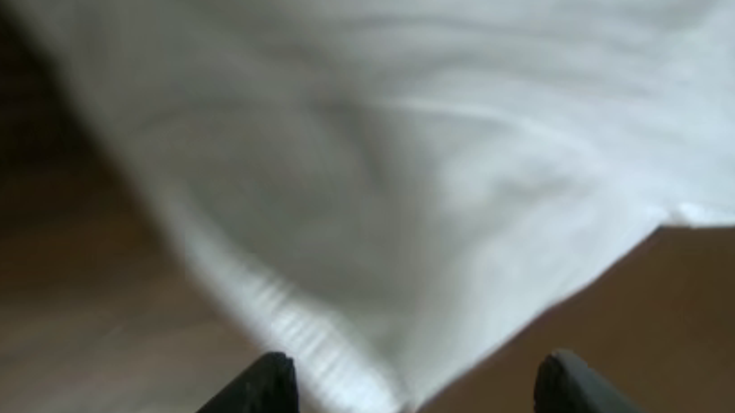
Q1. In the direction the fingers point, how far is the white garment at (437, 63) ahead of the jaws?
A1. approx. 3.3 inches

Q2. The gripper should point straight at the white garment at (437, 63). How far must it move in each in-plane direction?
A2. right: 0.2 inches; up: 1.2 inches

